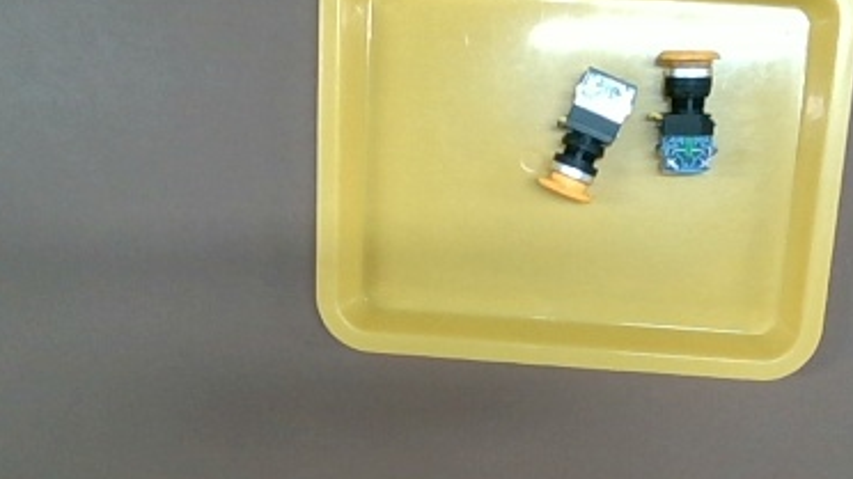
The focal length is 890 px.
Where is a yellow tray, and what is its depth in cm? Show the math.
Pixel: (569, 351)
Opposite edges: (316, 141), (842, 173)
Size in the image = sqrt((842 - 316)**2 + (173 - 141)**2) = 527 px
Physical size ~ 33.4 cm
Depth = focal length * physical size / size in the image = 890 * 33.4 / 527 = 56.4 cm
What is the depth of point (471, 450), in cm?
63.0
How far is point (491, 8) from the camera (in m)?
0.568
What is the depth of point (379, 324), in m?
0.603
